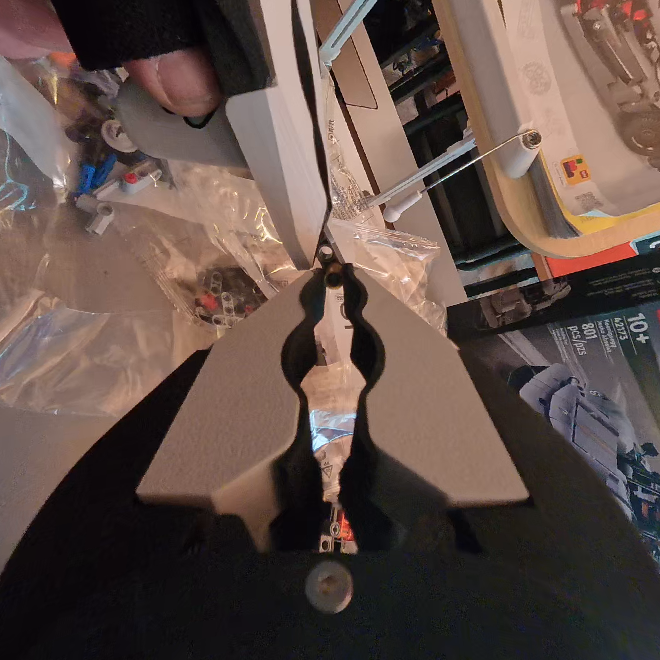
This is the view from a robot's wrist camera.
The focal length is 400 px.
What's the depth of point <406, 329> in this frame? Give it in cm. Just the number.
10.1

Next: depth of point <111, 406> minus depth of point <529, 559>. Give it in cm. Just the number.
13.2

Would point <45, 0> be more than 6.1 cm from the camera in this shot?
yes

From the camera's point of view, is point <467, 242> more than 67 cm away?
yes

How far back from the lens is point <449, 305>? Give it in cm. Just the number.
55.5

What's the camera's distance to point <477, 324>? Give it in cm. Just the number.
47.2

What's the straight distance from point <467, 242> over to point <45, 0>? Give it in cm. Just the number.
128.9

In the actual world, point <406, 329> is how far from point <449, 305>? Give it in cm. Just the number.
47.9

